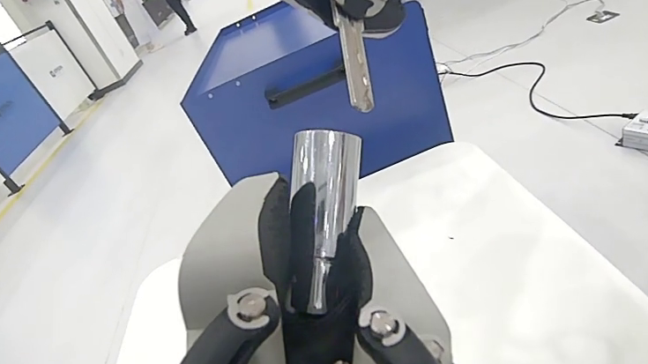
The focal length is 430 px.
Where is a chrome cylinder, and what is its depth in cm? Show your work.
Pixel: (324, 158)
Edges: (314, 313), (329, 131)
Apparent span = √((329 - 314)² + (313 - 131)²) = 183 px
Actual span ≈ 5.3 cm
Distance = focal length · actual span / apparent span = 430 · 5.3 / 183 = 12.5 cm
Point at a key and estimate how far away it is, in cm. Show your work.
Pixel: (352, 41)
Edges: (347, 15), (365, 112)
Apparent span = √((365 - 347)² + (112 - 15)²) = 99 px
Actual span ≈ 3.0 cm
Distance = focal length · actual span / apparent span = 430 · 3.0 / 99 = 13.0 cm
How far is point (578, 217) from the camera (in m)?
1.25
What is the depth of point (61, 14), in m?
5.21
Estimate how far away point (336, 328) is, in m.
0.11
